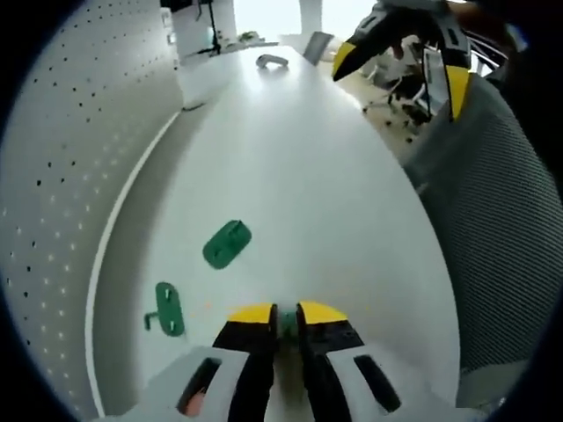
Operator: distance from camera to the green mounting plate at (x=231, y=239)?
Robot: 146 mm or so.
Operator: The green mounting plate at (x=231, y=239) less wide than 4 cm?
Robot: yes
